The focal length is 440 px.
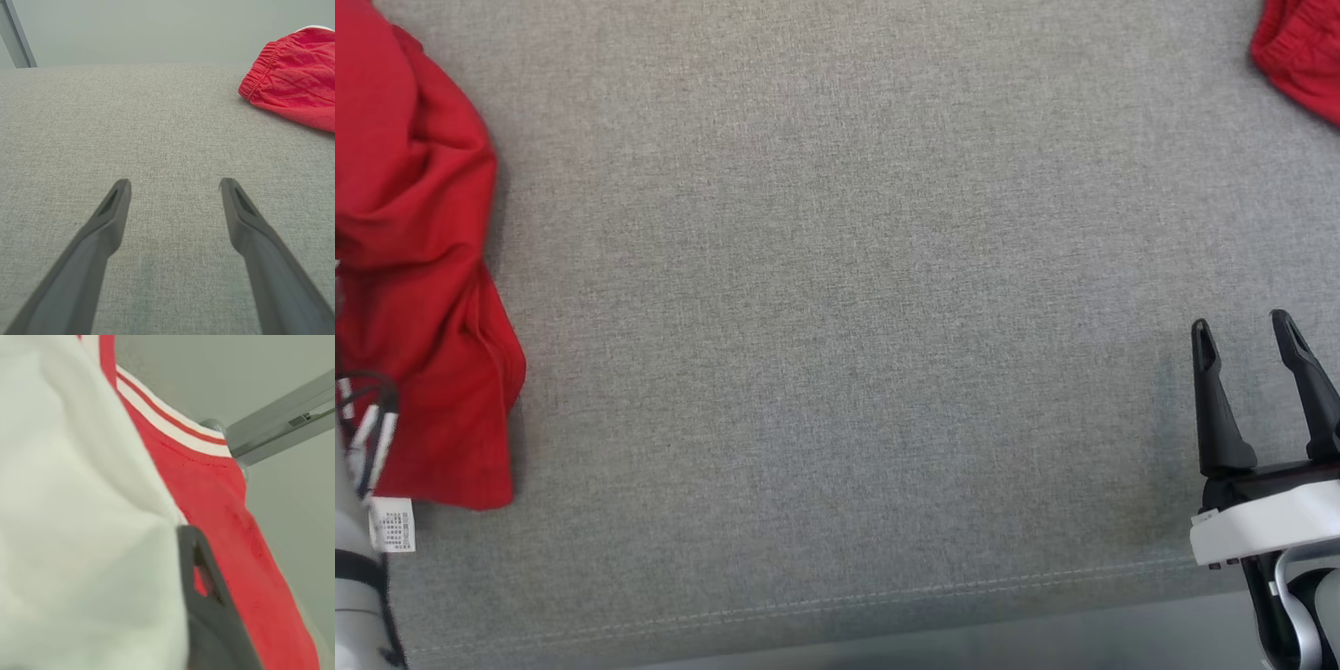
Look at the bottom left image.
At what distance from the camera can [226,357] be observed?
0.51 meters

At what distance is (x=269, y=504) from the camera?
1.912ft

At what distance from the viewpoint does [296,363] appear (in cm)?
48.0

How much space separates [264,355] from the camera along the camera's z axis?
19.23 inches

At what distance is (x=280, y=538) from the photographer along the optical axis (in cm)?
59.9

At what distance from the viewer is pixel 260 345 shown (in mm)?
485

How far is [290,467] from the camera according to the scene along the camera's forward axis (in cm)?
54.9

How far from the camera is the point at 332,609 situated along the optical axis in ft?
2.04
